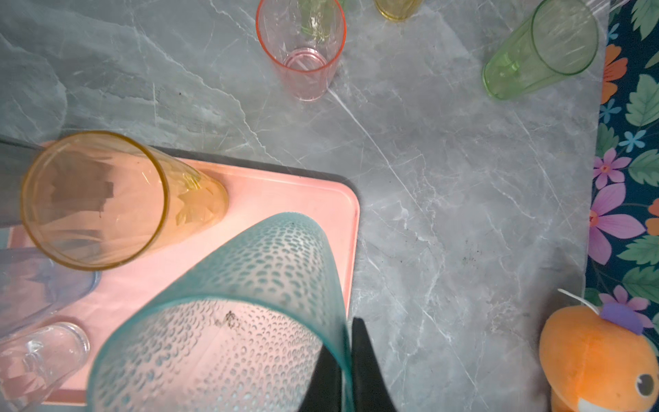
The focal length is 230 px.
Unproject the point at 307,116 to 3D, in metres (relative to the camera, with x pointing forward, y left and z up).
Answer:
(0.305, 0.048, 0.103)

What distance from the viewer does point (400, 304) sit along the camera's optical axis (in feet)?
1.031

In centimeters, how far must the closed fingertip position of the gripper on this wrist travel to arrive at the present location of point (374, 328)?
24.5

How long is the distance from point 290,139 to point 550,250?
40.6cm

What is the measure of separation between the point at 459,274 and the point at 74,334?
47.2cm

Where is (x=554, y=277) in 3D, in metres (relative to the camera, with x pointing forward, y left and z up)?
(0.345, -0.311, -0.109)

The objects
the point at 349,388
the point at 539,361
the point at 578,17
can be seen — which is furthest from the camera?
the point at 539,361

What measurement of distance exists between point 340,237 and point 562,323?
29.8 centimetres

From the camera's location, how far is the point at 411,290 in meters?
0.317

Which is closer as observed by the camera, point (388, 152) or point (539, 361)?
point (388, 152)

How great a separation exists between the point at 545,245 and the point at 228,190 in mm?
452

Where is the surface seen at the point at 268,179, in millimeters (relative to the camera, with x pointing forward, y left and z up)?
(292, 95, 24)

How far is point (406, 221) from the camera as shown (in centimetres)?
31.8

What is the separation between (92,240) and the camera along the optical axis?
0.166 meters

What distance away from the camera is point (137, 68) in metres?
0.280

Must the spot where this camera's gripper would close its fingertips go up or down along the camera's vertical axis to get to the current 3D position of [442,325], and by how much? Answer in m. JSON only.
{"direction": "down", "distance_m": 0.114}

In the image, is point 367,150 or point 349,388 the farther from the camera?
point 367,150

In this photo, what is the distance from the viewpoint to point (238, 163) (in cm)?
29.3

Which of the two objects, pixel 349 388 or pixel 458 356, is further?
pixel 458 356

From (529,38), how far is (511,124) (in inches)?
4.68

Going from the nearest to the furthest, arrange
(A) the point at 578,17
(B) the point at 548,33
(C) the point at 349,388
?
(C) the point at 349,388, (A) the point at 578,17, (B) the point at 548,33

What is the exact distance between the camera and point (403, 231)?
317mm

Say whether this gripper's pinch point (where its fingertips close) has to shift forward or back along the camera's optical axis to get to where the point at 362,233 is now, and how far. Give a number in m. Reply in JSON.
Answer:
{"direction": "forward", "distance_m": 0.216}

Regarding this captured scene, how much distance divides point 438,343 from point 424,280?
0.274ft

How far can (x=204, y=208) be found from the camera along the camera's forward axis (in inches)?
8.53

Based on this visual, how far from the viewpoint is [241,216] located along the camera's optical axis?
289mm

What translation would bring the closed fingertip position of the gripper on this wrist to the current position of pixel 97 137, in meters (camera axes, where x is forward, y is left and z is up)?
(0.051, 0.154, 0.087)
